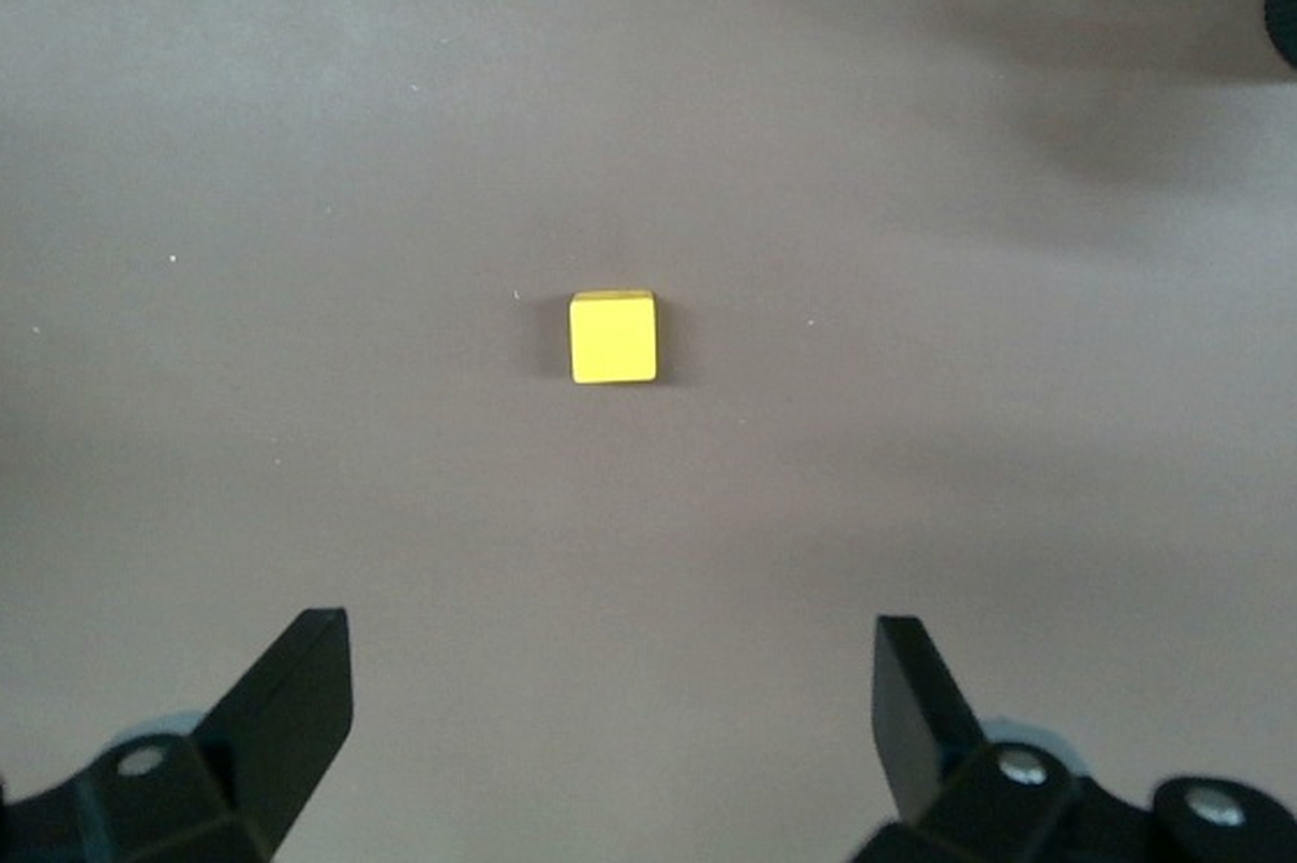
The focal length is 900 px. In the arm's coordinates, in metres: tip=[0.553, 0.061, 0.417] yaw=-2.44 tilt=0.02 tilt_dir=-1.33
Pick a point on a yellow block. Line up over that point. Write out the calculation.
Yellow block: pixel (615, 338)
Where the gripper would land: (651, 349)
Error right in the image ≈ -0.021 m
Error up in the image ≈ 0.007 m
Image right, in the arm's axes = (cos(yaw), sin(yaw)) = (cos(-2.44), sin(-2.44)) = (-0.764, -0.645)
Image up, in the arm's axes = (-sin(yaw), cos(yaw)) = (0.645, -0.764)
Move = error right × image right + error up × image up = -0.021 × (-0.764, -0.645) + 0.007 × (0.645, -0.764) = (0.021, 0.008) m
Goal = tip + move = (0.553, 0.061) + (0.021, 0.008) = (0.574, 0.069) m
Length of the move = √(0.021² + 0.008²) = 0.022 m
Already lined up (within 0.02 m)? 0.022 ≥ 0.02, so no
